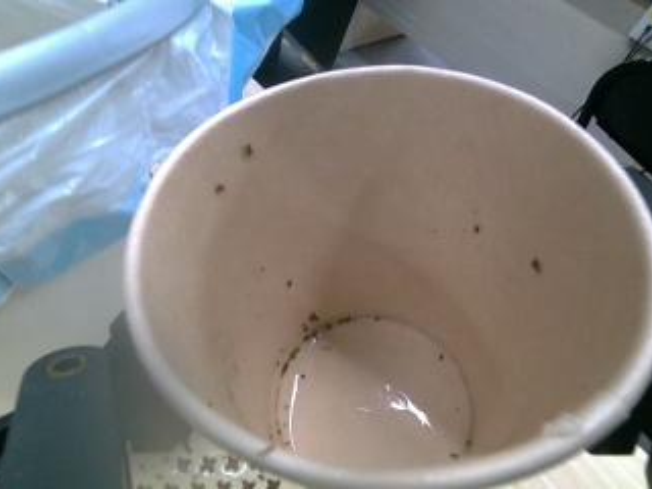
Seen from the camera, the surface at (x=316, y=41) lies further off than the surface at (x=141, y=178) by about 1.32 m.
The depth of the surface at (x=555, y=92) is 1.34 m.
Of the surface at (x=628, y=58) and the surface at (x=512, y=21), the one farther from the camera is the surface at (x=512, y=21).
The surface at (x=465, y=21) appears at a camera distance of 1.43 m.
